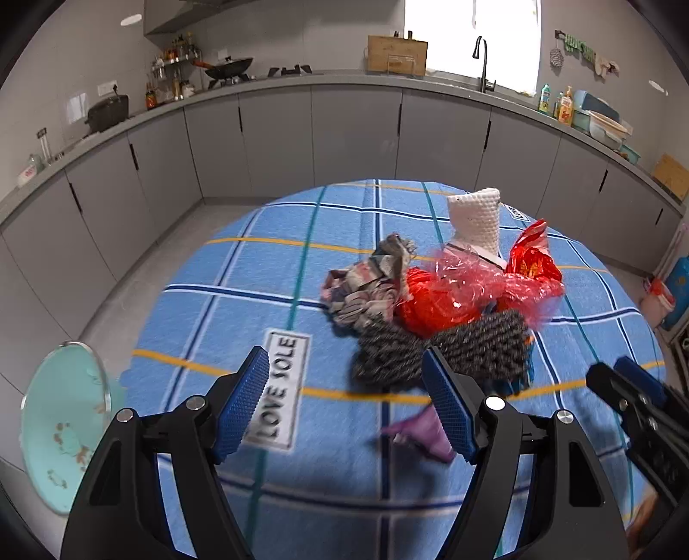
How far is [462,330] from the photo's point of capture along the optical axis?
0.158 m

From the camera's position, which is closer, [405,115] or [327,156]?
[405,115]

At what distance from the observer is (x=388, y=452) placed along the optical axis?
0.145 meters

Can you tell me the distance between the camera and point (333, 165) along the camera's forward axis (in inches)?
50.85

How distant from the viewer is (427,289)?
0.195 metres

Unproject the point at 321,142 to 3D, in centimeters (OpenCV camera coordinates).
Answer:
(-11.9, -71.3, 121.0)

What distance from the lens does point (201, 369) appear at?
0.580 feet

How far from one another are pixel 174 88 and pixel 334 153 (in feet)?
4.972

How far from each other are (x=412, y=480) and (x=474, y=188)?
1.393 metres

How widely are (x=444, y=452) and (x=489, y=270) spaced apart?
0.138m

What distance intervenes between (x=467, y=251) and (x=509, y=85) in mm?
1837

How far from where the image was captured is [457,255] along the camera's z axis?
204 millimetres

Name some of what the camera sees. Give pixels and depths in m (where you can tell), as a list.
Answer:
- grey crumpled wrapper (366, 284): 0.204 m
- bench (241, 275): 0.250 m
- pale green bin (64, 435)
- purple wrapper (424, 433): 0.107 m
- black foam net (443, 350)
- white foam sleeve (475, 218): 0.200 m

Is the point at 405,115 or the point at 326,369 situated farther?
the point at 405,115

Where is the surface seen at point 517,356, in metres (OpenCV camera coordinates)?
(0.108, 0.045, 0.138)

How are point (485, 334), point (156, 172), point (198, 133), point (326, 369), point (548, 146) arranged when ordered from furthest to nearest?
point (198, 133)
point (156, 172)
point (548, 146)
point (326, 369)
point (485, 334)

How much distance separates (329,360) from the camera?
0.197 m

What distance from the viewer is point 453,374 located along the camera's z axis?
0.087 meters
